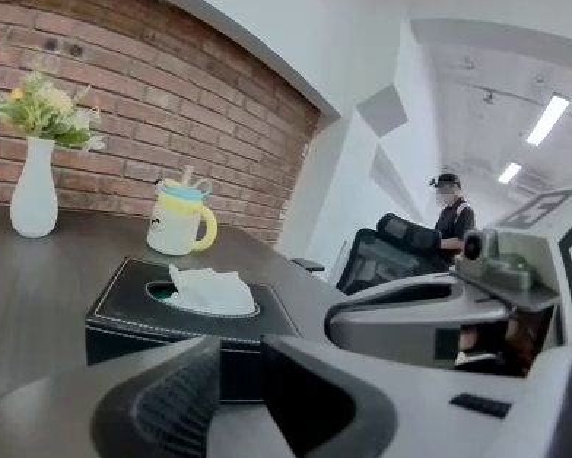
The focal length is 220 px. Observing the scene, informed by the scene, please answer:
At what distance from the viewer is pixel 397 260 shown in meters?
1.17

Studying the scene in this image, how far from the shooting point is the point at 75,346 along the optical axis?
155 mm

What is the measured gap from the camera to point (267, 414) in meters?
0.20

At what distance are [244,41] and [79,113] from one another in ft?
1.86

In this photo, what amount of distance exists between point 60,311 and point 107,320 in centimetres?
16.0

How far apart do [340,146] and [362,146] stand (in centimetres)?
22.2

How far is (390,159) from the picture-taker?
1.73 metres

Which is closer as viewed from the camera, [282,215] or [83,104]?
[83,104]

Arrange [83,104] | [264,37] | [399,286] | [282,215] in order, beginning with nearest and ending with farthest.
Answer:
1. [399,286]
2. [83,104]
3. [264,37]
4. [282,215]

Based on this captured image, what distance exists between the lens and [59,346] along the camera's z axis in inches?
5.56

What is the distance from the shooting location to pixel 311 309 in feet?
1.60

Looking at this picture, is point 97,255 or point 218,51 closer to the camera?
point 97,255

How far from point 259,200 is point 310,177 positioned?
0.31 meters

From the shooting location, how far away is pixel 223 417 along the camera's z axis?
0.578 ft

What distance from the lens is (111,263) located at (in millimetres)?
333

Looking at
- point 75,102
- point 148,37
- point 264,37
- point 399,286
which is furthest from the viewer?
point 264,37

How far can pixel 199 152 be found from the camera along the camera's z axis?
70.8cm

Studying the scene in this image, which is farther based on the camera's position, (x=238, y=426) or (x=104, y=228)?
(x=104, y=228)

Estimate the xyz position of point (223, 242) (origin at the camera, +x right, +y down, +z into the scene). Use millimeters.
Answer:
(-200, 45, 693)

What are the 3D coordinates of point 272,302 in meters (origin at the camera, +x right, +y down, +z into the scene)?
(-0.015, 0.091, 0.262)

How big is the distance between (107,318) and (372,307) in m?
0.19

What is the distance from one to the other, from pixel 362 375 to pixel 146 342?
0.17 meters

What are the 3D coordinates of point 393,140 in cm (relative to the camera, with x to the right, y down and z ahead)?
(85.8, -68.3, 165.3)
